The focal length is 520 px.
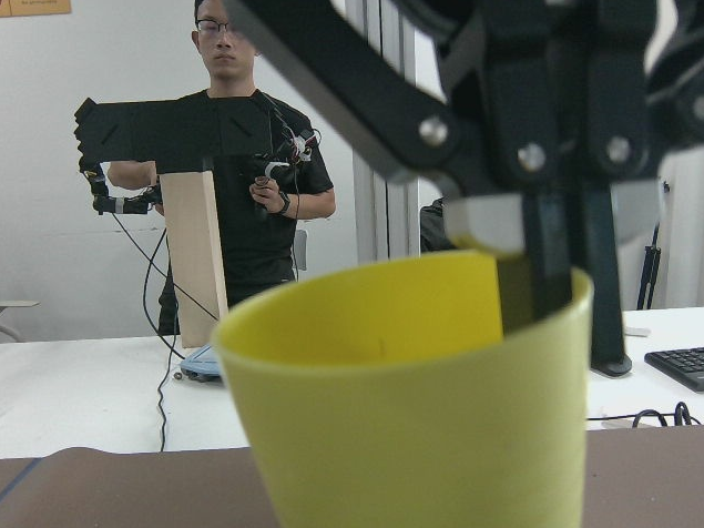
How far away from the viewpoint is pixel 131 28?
219.0 cm

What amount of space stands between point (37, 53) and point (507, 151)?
264.6 cm

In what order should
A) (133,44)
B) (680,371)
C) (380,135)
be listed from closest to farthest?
(380,135), (680,371), (133,44)

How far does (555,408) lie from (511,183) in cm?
5.0

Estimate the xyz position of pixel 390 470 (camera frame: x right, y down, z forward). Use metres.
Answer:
(0.008, 0.043, 0.108)

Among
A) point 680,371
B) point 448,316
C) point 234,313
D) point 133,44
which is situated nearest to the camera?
point 234,313

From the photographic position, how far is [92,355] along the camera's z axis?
1.181 meters

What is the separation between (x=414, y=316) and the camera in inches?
7.04

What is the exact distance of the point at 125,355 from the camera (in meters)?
1.170

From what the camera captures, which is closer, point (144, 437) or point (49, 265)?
point (144, 437)

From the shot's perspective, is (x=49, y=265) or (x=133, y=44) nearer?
(x=133, y=44)

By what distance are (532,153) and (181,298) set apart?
1149 mm

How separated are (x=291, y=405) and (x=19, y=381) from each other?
1.186 meters

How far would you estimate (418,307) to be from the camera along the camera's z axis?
178 mm

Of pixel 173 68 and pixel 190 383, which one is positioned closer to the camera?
pixel 190 383

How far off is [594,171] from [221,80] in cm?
147.0

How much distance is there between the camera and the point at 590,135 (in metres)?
0.116

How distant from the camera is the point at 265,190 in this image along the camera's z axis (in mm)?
1372

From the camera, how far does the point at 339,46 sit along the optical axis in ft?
0.349

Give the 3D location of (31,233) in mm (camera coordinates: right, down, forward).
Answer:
(-1472, -140, 2365)

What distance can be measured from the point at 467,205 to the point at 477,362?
0.117ft

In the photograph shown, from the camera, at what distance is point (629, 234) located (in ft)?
0.411

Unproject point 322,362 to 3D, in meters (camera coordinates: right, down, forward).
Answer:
(-0.010, 0.032, 0.167)
